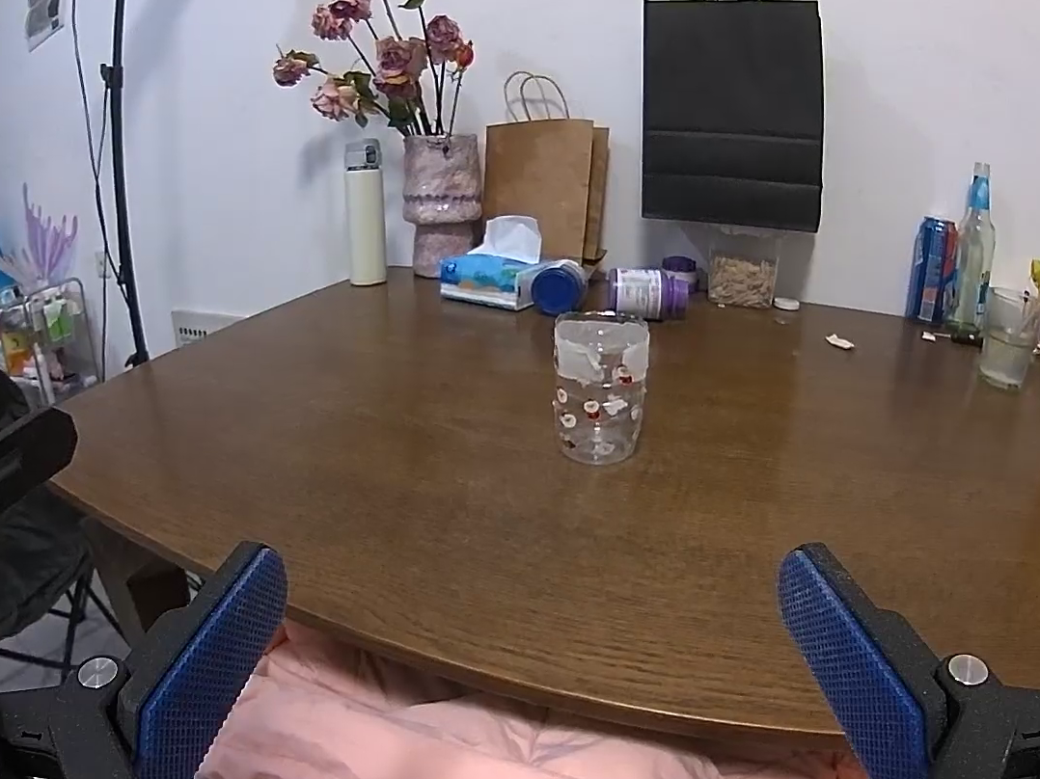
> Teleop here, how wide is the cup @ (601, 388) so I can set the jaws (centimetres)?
Close to 6.0 cm.
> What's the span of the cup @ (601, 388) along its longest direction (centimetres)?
Roughly 10.4 cm.
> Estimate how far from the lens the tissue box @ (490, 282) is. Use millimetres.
About 782 mm from the camera.
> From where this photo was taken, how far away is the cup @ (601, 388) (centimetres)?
Estimated at 38.0 cm.
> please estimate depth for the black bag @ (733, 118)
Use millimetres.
I'd say 711 mm.
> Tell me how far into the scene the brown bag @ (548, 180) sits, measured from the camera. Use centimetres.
I'd estimate 87.9 cm.
